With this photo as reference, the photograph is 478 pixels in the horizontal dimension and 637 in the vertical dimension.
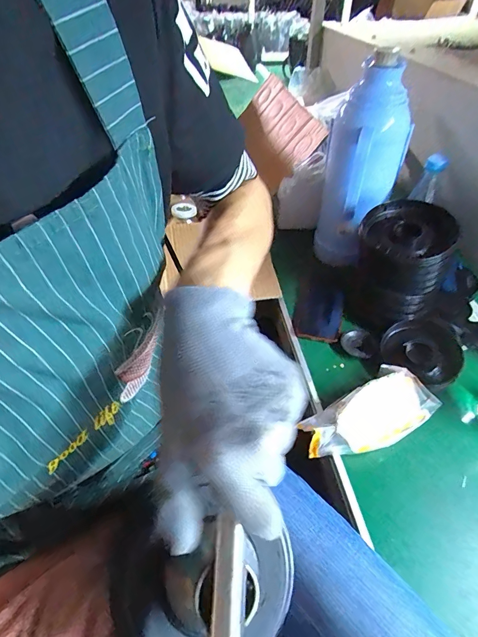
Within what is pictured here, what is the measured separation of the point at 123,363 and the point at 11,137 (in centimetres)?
16.3

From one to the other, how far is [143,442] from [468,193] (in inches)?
28.54

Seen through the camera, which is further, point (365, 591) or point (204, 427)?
point (365, 591)

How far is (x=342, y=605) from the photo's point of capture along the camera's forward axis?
30.1cm

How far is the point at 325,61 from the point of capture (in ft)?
4.017

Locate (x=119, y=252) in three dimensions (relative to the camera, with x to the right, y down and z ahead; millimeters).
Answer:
(-73, -40, 225)

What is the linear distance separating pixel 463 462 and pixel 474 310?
0.310 metres

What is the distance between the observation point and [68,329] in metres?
0.219

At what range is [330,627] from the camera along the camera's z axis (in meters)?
0.296

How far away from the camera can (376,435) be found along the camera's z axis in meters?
0.485

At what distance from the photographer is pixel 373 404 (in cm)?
50.8

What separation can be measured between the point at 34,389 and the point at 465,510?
51.1cm

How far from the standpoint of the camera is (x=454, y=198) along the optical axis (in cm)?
76.0

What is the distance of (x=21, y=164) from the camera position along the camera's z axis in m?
0.182

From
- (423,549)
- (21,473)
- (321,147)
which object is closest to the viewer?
(21,473)

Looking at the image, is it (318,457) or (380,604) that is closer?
(380,604)

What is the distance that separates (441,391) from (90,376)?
1.763ft

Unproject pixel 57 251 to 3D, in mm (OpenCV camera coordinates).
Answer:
(-96, -35, 194)

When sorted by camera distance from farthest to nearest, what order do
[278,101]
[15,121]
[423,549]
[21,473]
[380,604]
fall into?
[278,101] > [423,549] > [380,604] > [21,473] > [15,121]

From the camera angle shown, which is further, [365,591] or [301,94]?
[301,94]

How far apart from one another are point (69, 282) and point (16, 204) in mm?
47

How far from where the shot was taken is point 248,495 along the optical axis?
19.9cm

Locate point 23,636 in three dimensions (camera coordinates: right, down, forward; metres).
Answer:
(-0.168, 0.249, 0.288)
